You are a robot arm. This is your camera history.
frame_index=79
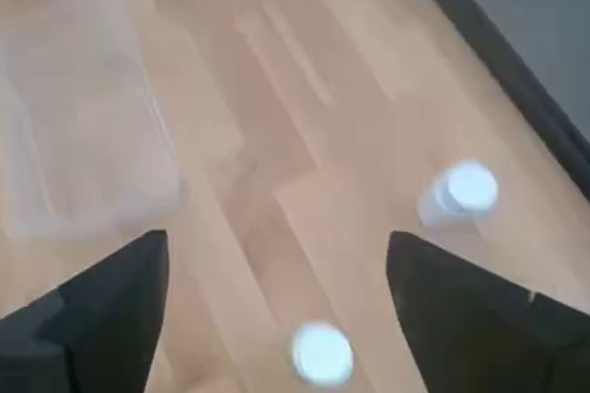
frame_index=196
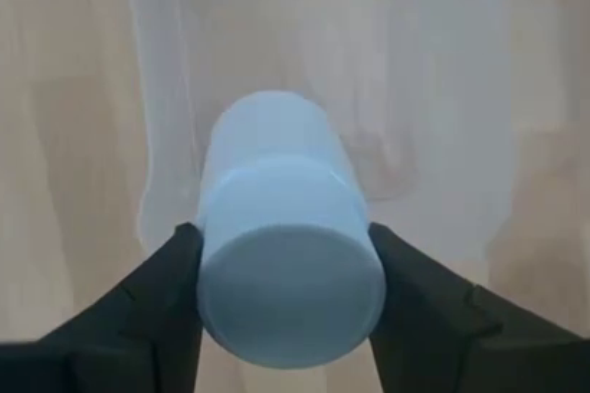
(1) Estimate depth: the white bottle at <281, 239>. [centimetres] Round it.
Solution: 9
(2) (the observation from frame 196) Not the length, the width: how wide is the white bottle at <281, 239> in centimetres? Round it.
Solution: 3
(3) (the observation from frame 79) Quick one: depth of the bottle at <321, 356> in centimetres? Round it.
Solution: 37
